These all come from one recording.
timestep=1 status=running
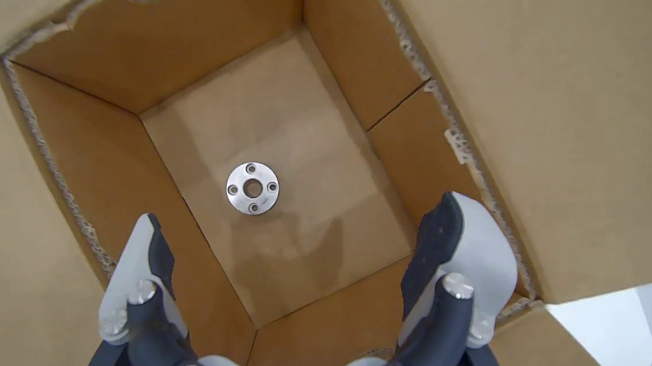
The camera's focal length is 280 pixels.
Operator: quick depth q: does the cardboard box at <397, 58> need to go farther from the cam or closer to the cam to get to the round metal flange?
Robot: farther
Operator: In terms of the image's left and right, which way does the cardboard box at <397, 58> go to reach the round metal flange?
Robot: left
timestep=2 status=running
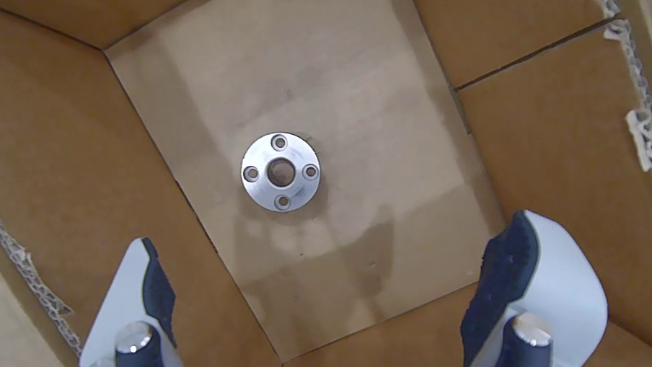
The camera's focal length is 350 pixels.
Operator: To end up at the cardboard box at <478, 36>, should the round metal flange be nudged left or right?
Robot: right
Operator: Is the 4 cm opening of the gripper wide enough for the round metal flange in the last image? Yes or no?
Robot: no
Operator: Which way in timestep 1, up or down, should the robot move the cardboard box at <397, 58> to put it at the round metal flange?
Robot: down
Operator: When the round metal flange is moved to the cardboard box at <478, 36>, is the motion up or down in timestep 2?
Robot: up
